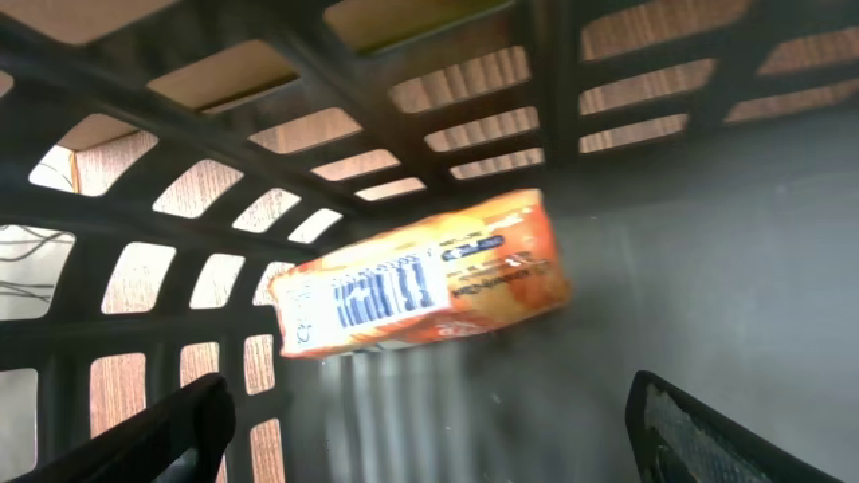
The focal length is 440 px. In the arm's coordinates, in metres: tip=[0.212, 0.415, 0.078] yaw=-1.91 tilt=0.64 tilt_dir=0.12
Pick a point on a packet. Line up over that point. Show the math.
Packet: at (454, 275)
Spot straight below the gripper: (478, 359)
Offset right in the picture ≈ 0.006 m, after correcting for the viewing angle (in raw pixels, the point is left of the landing spot)
Offset up in the picture ≈ 0.026 m
Picture right, in the arm's axes = (cos(yaw), sin(yaw)) = (cos(-1.91), sin(-1.91)) = (-0.333, -0.943)
Picture up, in the arm's axes = (-sin(yaw), cos(yaw)) = (0.943, -0.333)
Move = offset right × picture right + offset up × picture up = 0.006 × (-0.333, -0.943) + 0.026 × (0.943, -0.333) = (0.023, -0.014) m
Goal = tip + move = (0.212, 0.415) + (0.023, -0.014) = (0.235, 0.401) m
Distance to move = √(0.023² + (-0.014)²) = 0.027 m
Lined up to begin with (within 0.02 m)? 0.027 ≥ 0.02, so no
